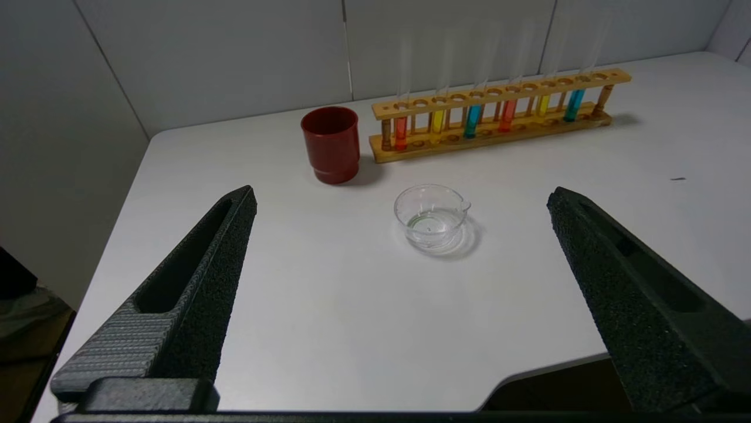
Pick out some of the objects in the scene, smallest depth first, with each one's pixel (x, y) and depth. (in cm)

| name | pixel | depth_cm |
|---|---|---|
| clear glass beaker | [430, 215] | 50.0 |
| red cup | [331, 135] | 50.4 |
| wooden test tube rack | [437, 123] | 59.4 |
| glass test tube | [571, 114] | 61.7 |
| glass test tube | [527, 33] | 71.2 |
| glass test tube | [557, 37] | 73.0 |
| glass test tube | [487, 53] | 73.3 |
| glass test tube | [443, 86] | 74.9 |
| glass test tube | [403, 89] | 75.3 |

